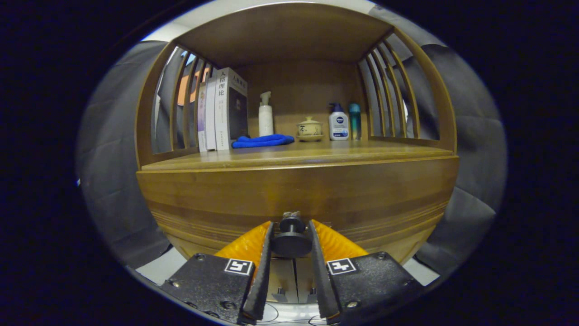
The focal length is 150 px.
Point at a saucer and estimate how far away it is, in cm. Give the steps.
Pixel: (310, 139)
Endpoints: (297, 138), (322, 137)
Size in pixels = √((322 - 297)² + (138 - 137)²) = 25 px
Actual size ≈ 7.0 cm
Depth = focal length · actual size / size in pixels = 150 · 7.0 / 25 = 42.0 cm
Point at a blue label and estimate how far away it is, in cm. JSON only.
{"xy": [339, 121], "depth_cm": 40.6}
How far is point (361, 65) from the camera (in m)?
0.36
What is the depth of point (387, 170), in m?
0.12
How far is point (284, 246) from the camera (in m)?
0.10
